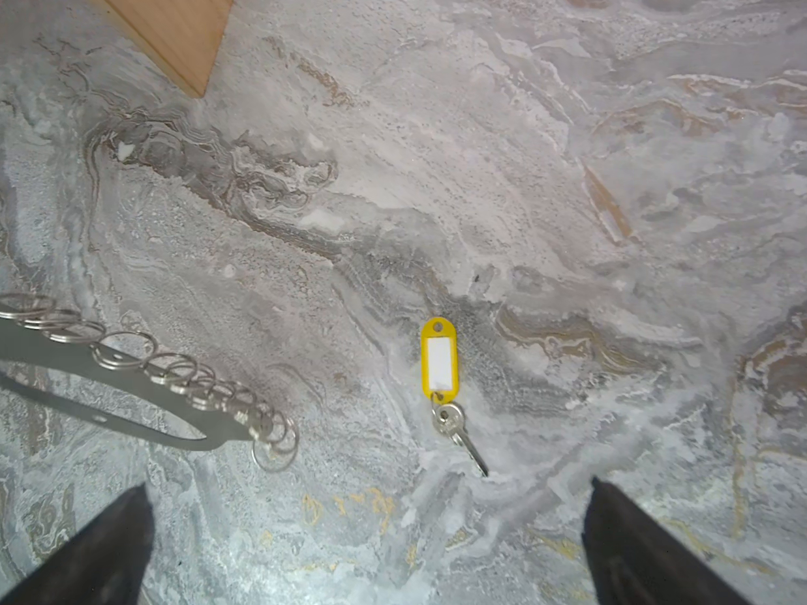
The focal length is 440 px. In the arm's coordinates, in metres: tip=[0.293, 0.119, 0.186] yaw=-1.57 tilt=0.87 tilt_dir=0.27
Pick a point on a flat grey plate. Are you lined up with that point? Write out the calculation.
Flat grey plate: pixel (115, 398)
Going straight down, the gripper lands at: (455, 463)
Offset right in the picture ≈ -0.254 m
Offset up in the picture ≈ 0.041 m
Picture right, in the arm's axes = (cos(yaw), sin(yaw)) = (cos(-1.57), sin(-1.57)) = (0.001, -1.000)
Picture up, in the arm's axes = (-sin(yaw), cos(yaw)) = (1.000, 0.001)
Move = offset right × picture right + offset up × picture up = -0.254 × (0.001, -1.000) + 0.041 × (1.000, 0.001) = (0.041, 0.254) m
New position = tip + move = (0.293, 0.119) + (0.041, 0.254) = (0.334, 0.373) m
Distance to move = √(0.041² + 0.254²) = 0.257 m
Lined up (within 0.02 m)? 0.257 ≥ 0.02, so no
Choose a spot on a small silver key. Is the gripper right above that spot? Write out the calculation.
Small silver key: pixel (457, 432)
Going straight down, the gripper lands at: (455, 463)
Offset right in the picture ≈ 0.003 m
Offset up in the picture ≈ 0.015 m
Picture right, in the arm's axes = (cos(yaw), sin(yaw)) = (cos(-1.57), sin(-1.57)) = (0.001, -1.000)
Picture up, in the arm's axes = (-sin(yaw), cos(yaw)) = (1.000, 0.001)
Move = offset right × picture right + offset up × picture up = 0.003 × (0.001, -1.000) + 0.015 × (1.000, 0.001) = (0.015, -0.003) m
New position = tip + move = (0.293, 0.119) + (0.015, -0.003) = (0.308, 0.116) m
Distance to move = √(0.015² + (-0.003)²) = 0.015 m
Lined up (within 0.02 m)? 0.015 < 0.02, so yes
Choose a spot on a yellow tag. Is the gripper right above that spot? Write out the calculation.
Yellow tag: pixel (440, 359)
Going straight down, the gripper lands at: (455, 463)
Offset right in the picture ≈ -0.003 m
Offset up in the picture ≈ 0.055 m
Picture right, in the arm's axes = (cos(yaw), sin(yaw)) = (cos(-1.57), sin(-1.57)) = (0.001, -1.000)
Picture up, in the arm's axes = (-sin(yaw), cos(yaw)) = (1.000, 0.001)
Move = offset right × picture right + offset up × picture up = -0.003 × (0.001, -1.000) + 0.055 × (1.000, 0.001) = (0.055, 0.003) m
New position = tip + move = (0.293, 0.119) + (0.055, 0.003) = (0.348, 0.122) m
Distance to move = √(0.055² + 0.003²) = 0.055 m
Lined up (within 0.02 m)? 0.055 ≥ 0.02, so no
